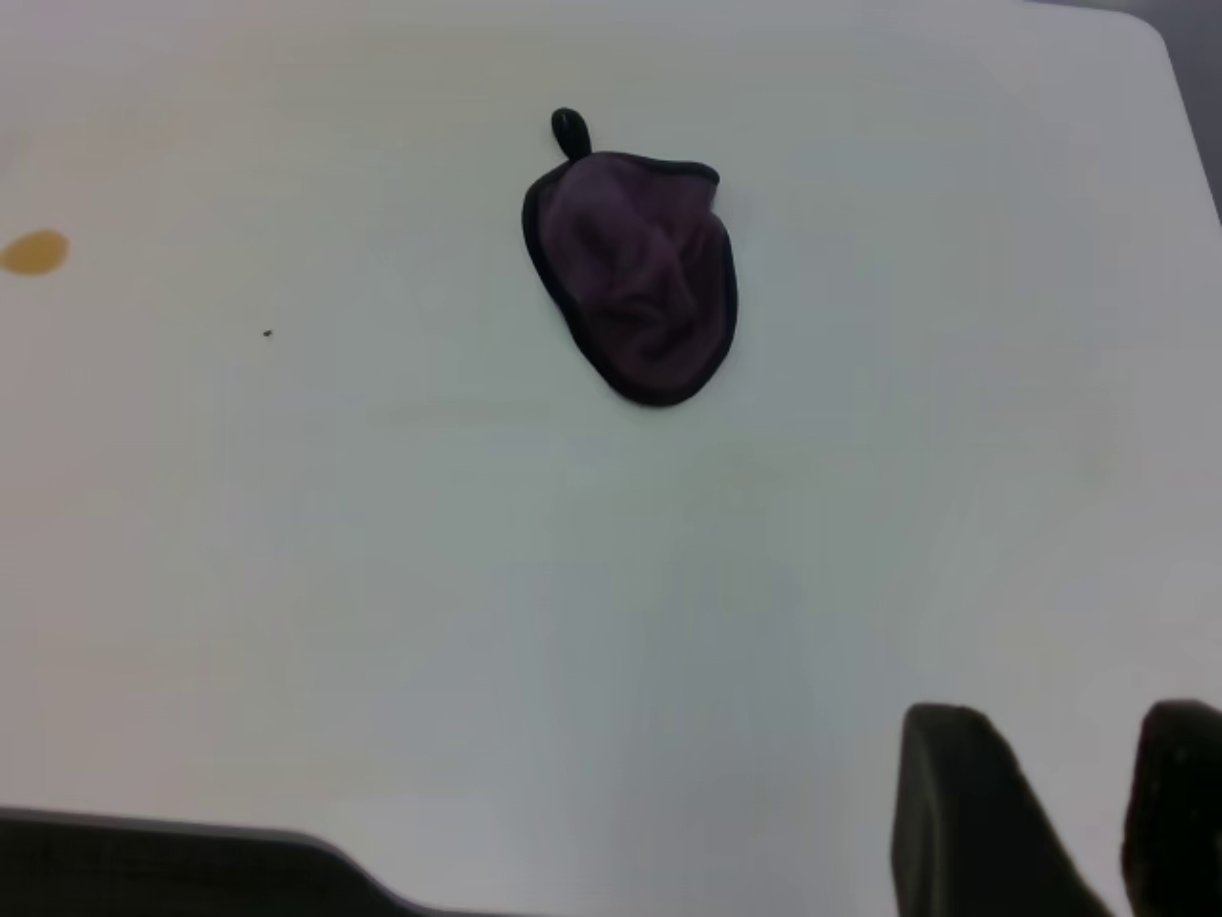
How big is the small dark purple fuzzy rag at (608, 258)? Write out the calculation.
Real size: about 12.5 cm
Endpoints: (524, 224), (736, 310)
Size in the image = sqrt((736 - 524)^2 + (310 - 224)^2) = 229 px
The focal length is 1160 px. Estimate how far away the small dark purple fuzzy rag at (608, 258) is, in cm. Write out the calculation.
Distance = focal length * real size / size in the image = 1160 * 12.5 / 229 = 63.3 cm
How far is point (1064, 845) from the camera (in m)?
0.477
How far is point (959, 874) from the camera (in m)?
0.091
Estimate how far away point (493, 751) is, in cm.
48.1
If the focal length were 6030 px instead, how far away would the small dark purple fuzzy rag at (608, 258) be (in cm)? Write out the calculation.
Distance = focal length * real size / size in the image = 6030 * 12.5 / 229 = 329.1 cm
